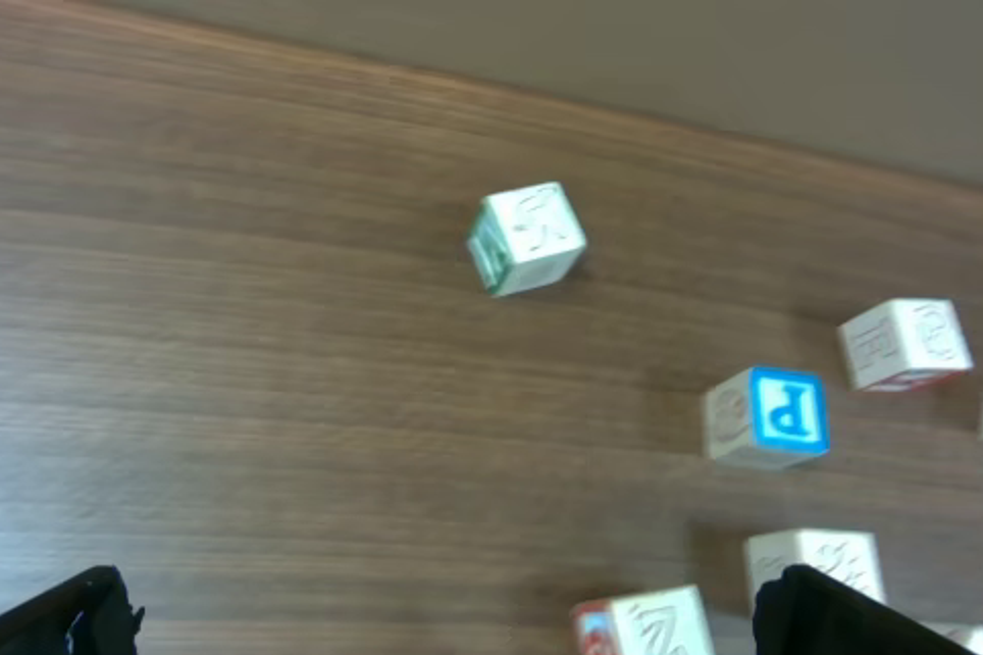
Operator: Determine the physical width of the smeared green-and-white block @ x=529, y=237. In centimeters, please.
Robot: 4.3
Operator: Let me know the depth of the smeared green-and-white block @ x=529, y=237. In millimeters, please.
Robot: 243
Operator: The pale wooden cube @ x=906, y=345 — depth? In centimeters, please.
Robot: 26.0
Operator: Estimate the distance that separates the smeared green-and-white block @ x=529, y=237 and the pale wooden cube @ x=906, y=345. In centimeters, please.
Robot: 15.8
